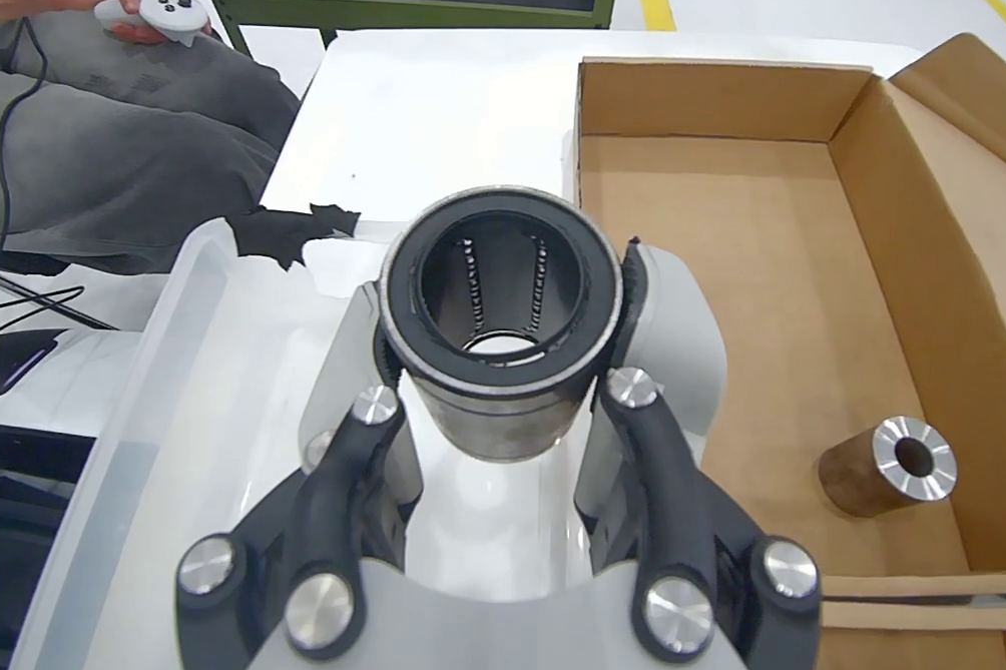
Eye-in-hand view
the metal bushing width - 0.040 m
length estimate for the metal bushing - 0.063 m
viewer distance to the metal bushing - 0.205 m
